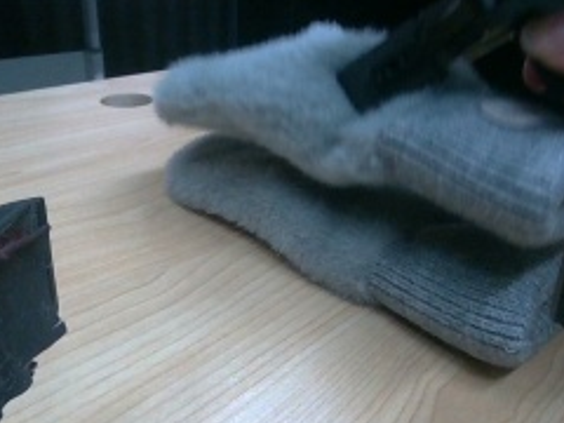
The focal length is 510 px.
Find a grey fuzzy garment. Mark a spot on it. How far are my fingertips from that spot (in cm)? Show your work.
Where the fingertips would meet: pixel (299, 236), depth ~ 11.4 cm
Grey fuzzy garment: pixel (454, 149), depth ~ 16.9 cm
Ahead = object depth - fingertip depth = 16.9 - 11.4 = 5.5 cm
Right of the fingertips ~ 5.6 cm
Down from the fingertips ~ -2.5 cm
Total distance = sqrt(ahead**2 + right**2 + down**2) = sqrt(5.5**2 + 5.6**2 + (-2.5)**2) = 8.2 cm
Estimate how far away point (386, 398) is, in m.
0.171
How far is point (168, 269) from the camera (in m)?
0.234
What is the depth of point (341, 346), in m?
0.193
